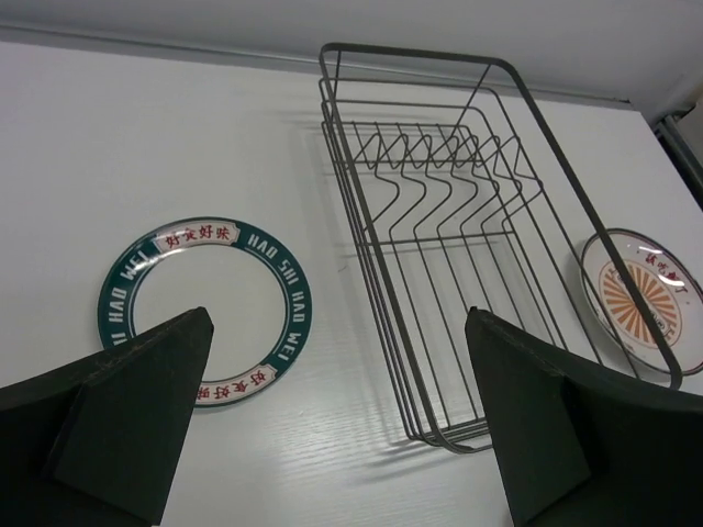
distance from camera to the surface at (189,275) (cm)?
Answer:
Roughly 40 centimetres from the viewpoint.
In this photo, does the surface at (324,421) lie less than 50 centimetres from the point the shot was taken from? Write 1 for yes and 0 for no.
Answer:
1
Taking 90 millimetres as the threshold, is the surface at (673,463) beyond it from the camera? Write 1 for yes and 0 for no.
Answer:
0
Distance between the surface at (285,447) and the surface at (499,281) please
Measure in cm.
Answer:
approx 30 centimetres
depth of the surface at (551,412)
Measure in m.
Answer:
The camera is 0.09 metres from the surface at (551,412).
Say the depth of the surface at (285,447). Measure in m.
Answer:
Somewhere near 0.36 metres.
